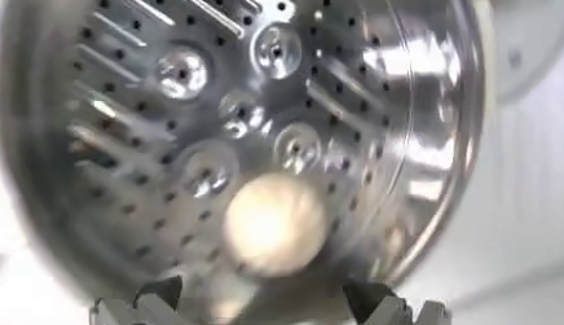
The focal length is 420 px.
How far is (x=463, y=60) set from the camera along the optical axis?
34.2 cm

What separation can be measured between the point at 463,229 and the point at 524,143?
0.149 meters

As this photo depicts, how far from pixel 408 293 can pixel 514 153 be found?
246mm

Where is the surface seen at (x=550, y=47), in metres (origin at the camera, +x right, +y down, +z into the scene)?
(0.363, -0.155, 0.616)

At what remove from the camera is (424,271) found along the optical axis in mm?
601

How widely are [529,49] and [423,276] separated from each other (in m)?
0.337

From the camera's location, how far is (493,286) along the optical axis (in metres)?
0.558

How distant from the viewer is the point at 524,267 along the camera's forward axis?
0.579m

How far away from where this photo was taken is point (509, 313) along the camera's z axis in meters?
0.518

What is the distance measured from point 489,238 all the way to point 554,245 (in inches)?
3.11

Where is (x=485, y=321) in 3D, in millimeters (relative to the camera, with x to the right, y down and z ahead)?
(239, 188, 510)

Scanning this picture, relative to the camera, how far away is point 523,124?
620mm

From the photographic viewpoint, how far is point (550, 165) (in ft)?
2.117

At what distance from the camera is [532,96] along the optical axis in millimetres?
618

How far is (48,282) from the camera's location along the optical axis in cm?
44.5

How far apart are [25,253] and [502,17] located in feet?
2.126

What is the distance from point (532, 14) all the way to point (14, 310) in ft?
2.417

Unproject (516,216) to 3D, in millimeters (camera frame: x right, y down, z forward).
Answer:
(338, 79, 638)
